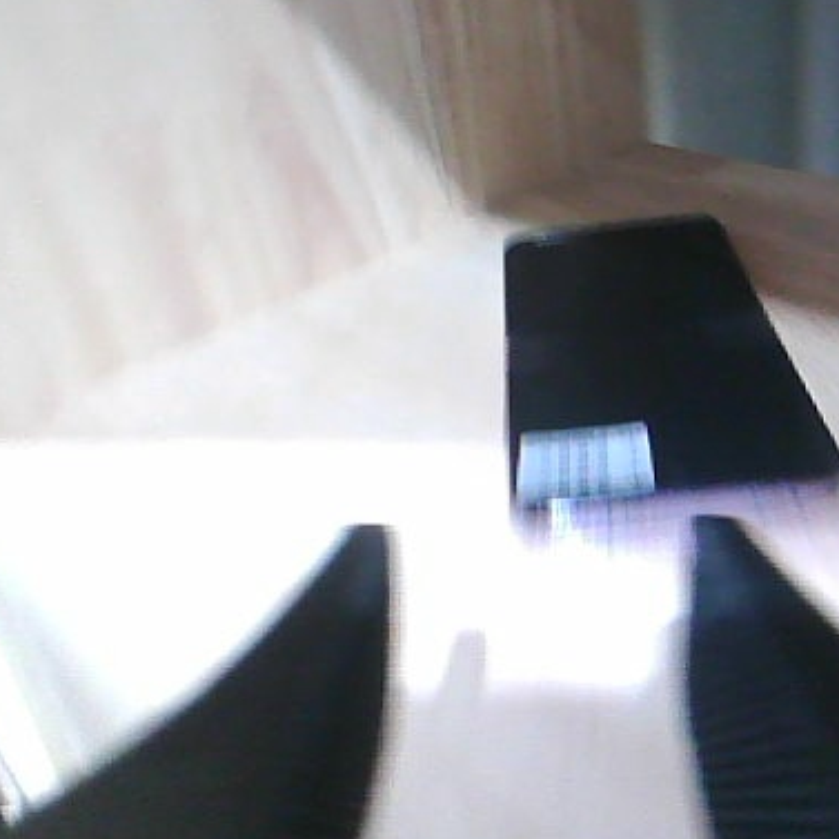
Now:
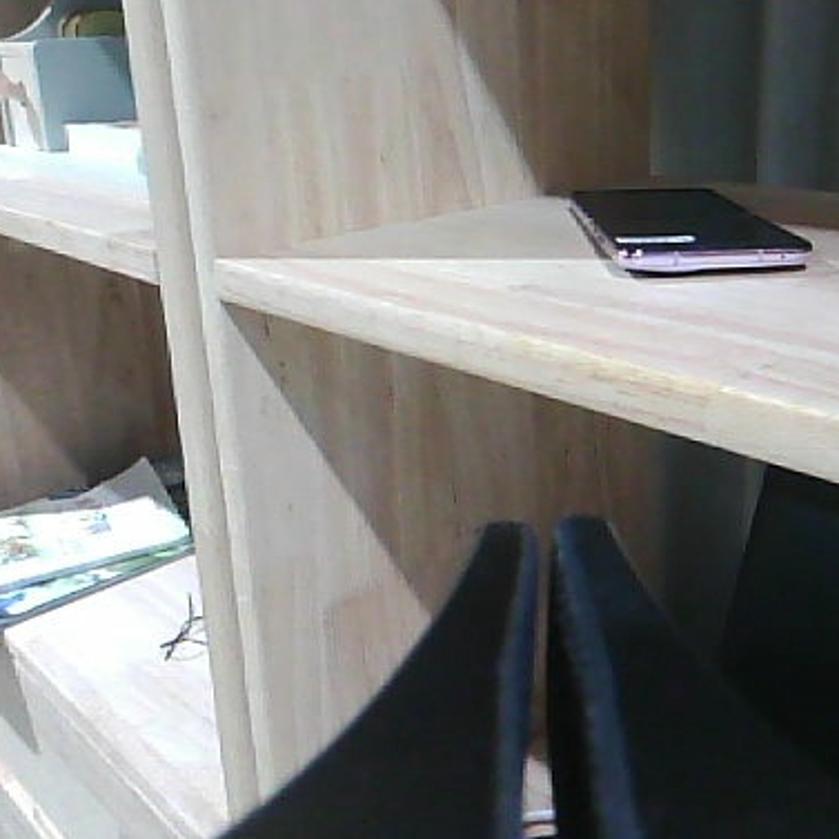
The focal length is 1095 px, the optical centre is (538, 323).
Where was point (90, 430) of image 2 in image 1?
hidden
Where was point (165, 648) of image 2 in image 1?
hidden
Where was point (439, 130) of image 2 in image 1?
[294, 166]
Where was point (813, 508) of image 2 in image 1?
out of view
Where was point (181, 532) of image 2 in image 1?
hidden
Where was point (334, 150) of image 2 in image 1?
[115, 241]
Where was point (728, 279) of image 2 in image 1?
hidden
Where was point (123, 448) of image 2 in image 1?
hidden
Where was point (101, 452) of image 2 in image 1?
hidden
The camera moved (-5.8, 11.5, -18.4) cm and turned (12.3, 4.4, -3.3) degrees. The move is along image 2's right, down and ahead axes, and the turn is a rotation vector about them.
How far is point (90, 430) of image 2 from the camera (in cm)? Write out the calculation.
Same point in image 1: hidden, so can't triangulate
Depth by eye ≈ 106.1 cm
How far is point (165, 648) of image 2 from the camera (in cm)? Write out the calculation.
Same point in image 1: hidden, so can't triangulate
Depth by eye ≈ 79.4 cm
